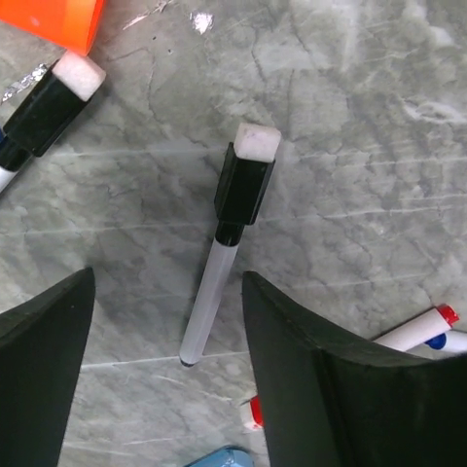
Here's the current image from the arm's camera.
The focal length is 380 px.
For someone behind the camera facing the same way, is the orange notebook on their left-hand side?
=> yes
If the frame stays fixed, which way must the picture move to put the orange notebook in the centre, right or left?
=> right
